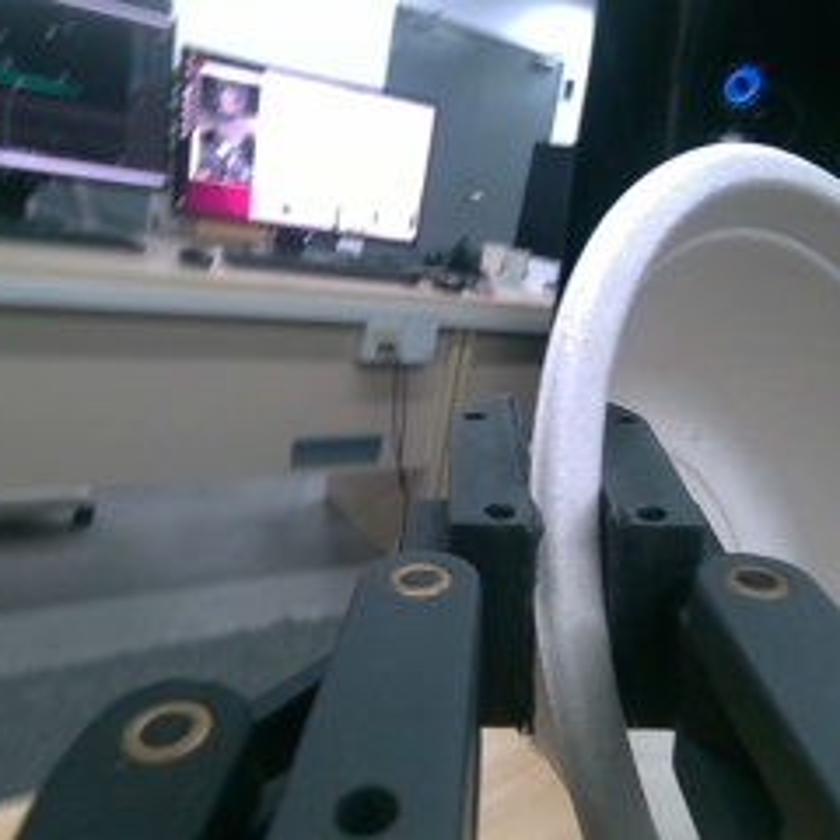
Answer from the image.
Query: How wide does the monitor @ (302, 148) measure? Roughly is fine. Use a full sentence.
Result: Edge to edge, the monitor @ (302, 148) spans 34 centimeters.
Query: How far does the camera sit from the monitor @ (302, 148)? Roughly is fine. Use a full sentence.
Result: The range from the camera to the monitor @ (302, 148) is 174 centimeters.
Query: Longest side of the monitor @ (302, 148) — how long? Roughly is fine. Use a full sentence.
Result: Physically, the monitor @ (302, 148) is about 59 centimeters in length.
